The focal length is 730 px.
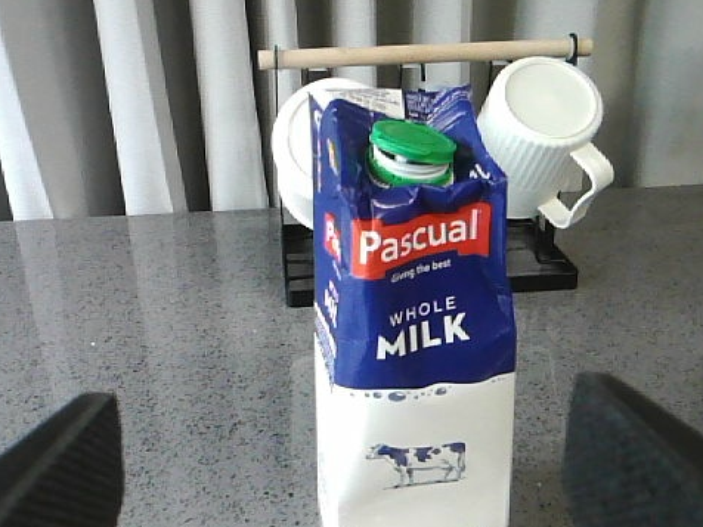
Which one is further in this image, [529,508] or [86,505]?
[529,508]

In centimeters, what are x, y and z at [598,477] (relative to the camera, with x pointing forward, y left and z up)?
(10.5, -3.5, -3.1)

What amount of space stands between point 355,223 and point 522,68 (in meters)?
0.30

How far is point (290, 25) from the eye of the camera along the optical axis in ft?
2.12

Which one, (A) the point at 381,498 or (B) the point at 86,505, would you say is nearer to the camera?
(B) the point at 86,505

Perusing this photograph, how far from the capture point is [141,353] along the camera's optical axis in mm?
489

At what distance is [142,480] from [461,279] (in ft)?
0.72

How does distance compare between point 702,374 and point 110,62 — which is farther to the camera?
point 110,62

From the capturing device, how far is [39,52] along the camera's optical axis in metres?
0.66

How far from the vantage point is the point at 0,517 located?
0.08 m

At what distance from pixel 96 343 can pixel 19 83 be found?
28.6 centimetres

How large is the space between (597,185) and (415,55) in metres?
0.16

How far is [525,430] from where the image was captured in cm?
40.8

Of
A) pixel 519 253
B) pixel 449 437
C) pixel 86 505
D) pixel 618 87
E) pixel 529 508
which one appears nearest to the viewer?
pixel 86 505

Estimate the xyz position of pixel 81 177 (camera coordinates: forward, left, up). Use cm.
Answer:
(71.5, 26.2, 8.4)

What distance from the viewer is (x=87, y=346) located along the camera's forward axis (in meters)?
0.50

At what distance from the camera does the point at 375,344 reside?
249mm

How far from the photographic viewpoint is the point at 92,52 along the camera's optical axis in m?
0.69

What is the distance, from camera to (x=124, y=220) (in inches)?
27.62

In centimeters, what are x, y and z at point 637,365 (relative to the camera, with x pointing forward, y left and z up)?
(46.2, -18.1, -6.4)

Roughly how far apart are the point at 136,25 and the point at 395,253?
493mm

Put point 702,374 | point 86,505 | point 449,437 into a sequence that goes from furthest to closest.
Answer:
point 702,374 > point 449,437 > point 86,505

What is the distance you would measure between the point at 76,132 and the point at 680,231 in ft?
1.85
